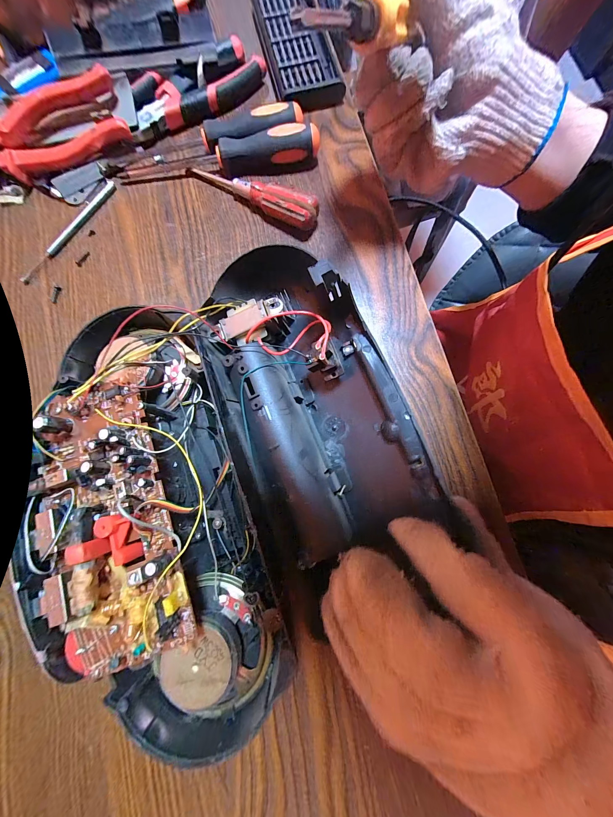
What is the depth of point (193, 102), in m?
0.266
